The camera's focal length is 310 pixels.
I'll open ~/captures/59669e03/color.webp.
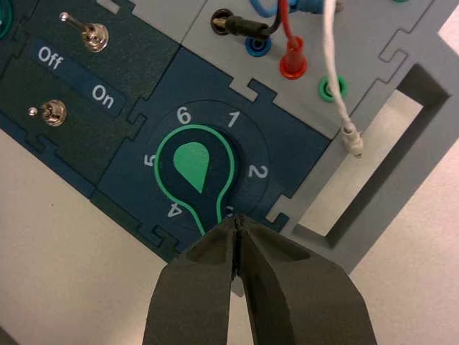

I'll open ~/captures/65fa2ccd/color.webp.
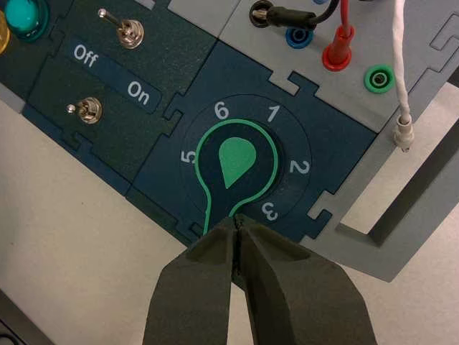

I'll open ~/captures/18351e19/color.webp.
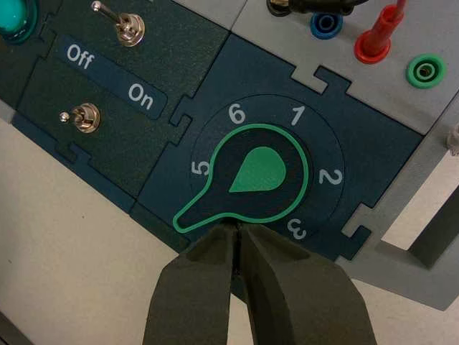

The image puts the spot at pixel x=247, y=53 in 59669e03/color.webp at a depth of 0.164 m.
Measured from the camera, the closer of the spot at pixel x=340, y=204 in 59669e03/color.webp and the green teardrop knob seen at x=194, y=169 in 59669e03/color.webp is the green teardrop knob seen at x=194, y=169 in 59669e03/color.webp.
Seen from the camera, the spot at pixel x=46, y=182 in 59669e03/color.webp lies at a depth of 0.290 m.
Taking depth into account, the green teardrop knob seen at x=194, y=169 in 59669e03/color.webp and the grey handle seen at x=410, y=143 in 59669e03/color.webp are 0.109 m apart.
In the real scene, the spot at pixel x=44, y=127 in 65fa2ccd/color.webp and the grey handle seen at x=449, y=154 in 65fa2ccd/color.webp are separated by 0.236 m, point to point.
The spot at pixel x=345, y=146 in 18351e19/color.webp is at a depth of 0.137 m.
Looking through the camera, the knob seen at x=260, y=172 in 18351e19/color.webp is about 0.124 m away.
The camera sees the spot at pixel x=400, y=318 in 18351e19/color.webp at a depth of 0.215 m.
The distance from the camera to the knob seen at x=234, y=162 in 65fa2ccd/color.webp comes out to 0.147 m.
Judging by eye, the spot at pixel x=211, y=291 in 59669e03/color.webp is 0.073 m from the camera.
